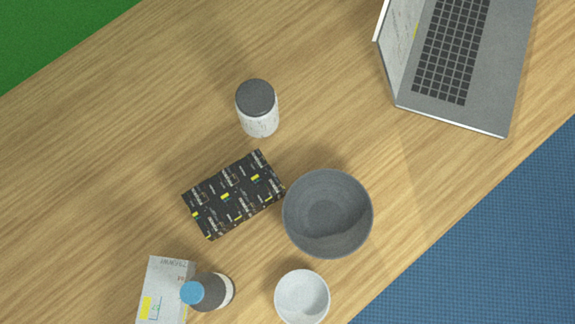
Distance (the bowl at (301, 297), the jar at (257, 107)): 35 centimeters
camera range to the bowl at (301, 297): 78 centimeters
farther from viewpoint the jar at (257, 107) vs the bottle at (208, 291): The jar
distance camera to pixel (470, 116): 87 centimeters
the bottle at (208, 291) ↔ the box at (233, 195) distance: 21 centimeters
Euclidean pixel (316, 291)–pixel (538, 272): 115 centimeters
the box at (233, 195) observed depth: 77 centimeters
